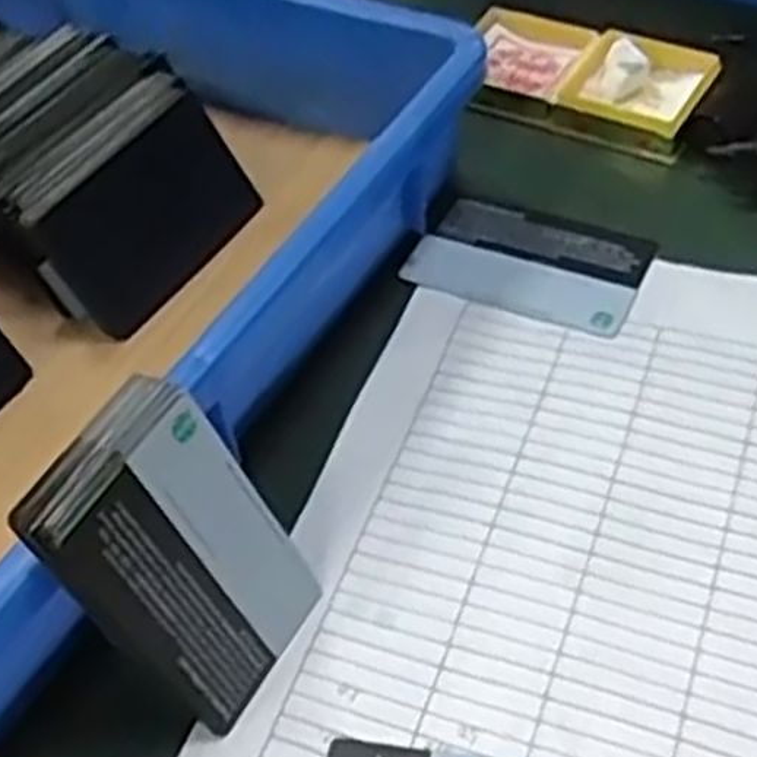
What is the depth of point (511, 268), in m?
0.43
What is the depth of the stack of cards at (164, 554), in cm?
31.3
